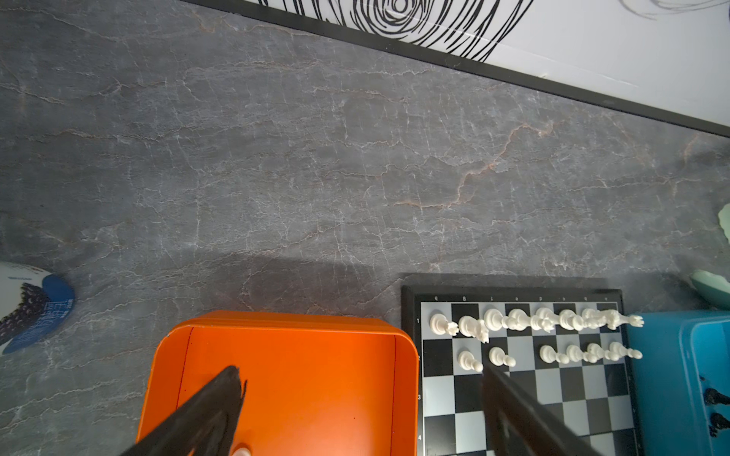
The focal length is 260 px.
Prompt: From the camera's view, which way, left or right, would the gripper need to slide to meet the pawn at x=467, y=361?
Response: Right

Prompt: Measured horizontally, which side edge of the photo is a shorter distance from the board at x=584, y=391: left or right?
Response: Right

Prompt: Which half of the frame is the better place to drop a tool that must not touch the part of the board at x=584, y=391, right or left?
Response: Left

